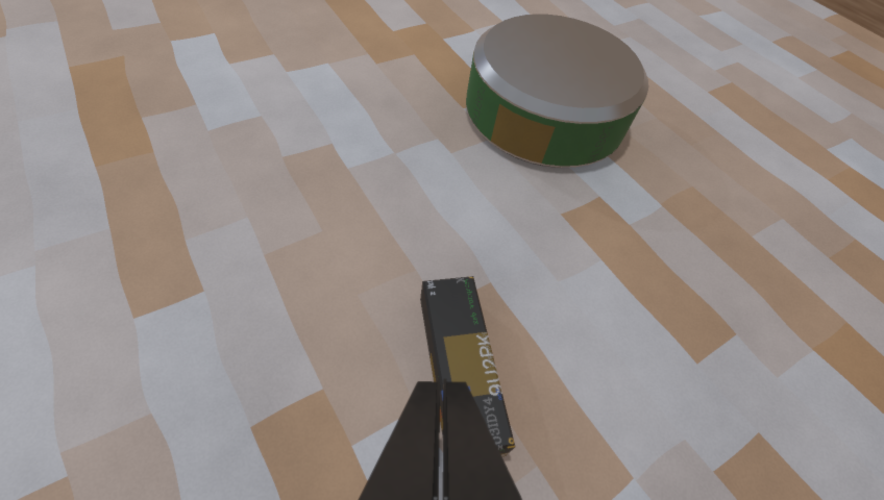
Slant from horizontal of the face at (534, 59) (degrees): 0
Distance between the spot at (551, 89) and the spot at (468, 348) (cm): 12
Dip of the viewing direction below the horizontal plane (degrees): 54
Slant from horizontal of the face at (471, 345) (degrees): 0
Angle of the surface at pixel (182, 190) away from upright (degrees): 90
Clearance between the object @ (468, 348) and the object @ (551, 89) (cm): 8
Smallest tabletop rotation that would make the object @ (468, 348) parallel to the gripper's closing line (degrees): 80
